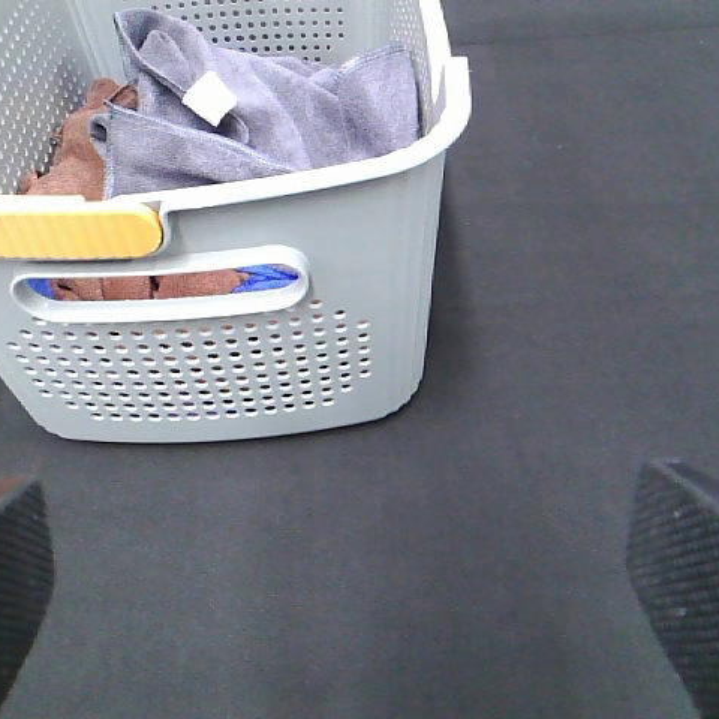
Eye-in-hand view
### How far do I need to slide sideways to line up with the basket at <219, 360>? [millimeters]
It's 51 mm left.

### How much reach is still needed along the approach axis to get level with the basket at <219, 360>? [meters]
About 0.216 m, forward only.

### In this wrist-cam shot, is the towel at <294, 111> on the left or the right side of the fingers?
Hmm, left.

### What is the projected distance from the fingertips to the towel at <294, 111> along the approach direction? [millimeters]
394 mm more.

